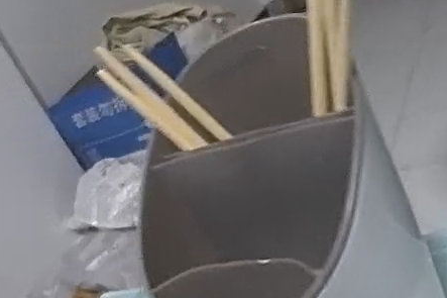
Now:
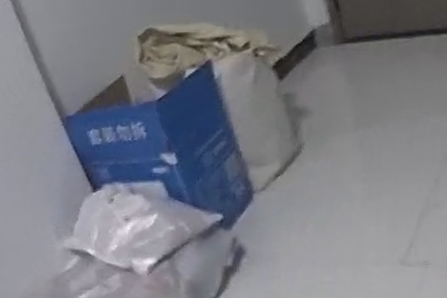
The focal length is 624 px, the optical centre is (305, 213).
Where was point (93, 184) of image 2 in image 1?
[84, 164]
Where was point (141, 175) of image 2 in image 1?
[128, 146]
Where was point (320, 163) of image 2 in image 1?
hidden
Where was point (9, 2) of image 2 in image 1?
out of view
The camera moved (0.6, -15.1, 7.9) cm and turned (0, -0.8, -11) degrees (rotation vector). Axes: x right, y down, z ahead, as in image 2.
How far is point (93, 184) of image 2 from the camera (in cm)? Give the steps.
Match in image 1: (84, 164)
Lens distortion: too large to triangulate
Depth: about 144.4 cm
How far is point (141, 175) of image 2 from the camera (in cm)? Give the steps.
Match in image 1: (128, 146)
Lens distortion: too large to triangulate
Depth: about 136.6 cm
